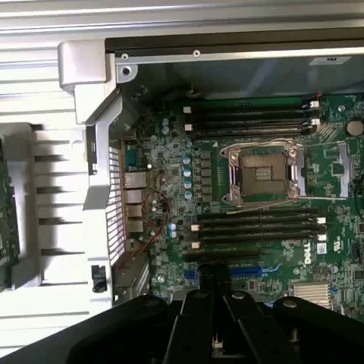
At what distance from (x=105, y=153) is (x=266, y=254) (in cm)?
23.4

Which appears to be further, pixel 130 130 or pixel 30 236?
pixel 30 236

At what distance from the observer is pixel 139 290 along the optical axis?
290 mm

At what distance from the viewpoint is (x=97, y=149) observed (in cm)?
22.6

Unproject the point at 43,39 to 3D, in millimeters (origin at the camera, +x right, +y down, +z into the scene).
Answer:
(-173, -178, 376)

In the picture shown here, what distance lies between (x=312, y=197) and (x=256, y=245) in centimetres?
8.8

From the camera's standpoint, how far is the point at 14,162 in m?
0.369

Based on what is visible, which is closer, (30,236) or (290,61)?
(290,61)

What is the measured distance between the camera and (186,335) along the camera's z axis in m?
0.078

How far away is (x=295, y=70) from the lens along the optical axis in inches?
10.23

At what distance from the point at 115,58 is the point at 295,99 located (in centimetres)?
23.0

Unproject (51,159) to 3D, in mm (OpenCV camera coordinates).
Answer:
(-164, -28, 381)

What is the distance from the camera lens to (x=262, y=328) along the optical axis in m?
0.081

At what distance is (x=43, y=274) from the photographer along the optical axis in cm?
38.2

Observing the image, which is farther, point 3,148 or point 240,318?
point 3,148

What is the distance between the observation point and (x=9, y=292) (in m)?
0.380
